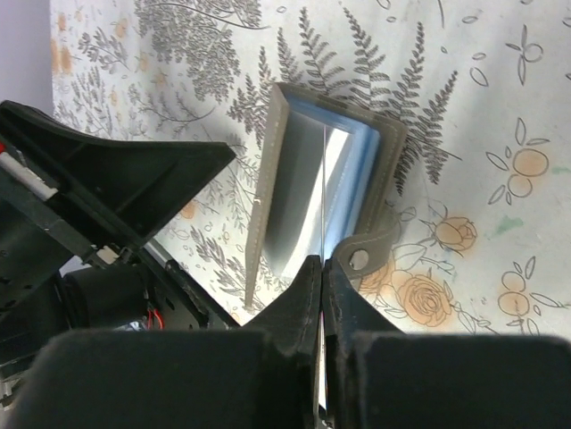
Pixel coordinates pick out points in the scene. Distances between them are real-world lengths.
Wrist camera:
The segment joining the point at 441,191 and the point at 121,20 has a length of 13 inches.
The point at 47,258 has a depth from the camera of 9 inches.
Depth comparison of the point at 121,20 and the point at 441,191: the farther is the point at 121,20.
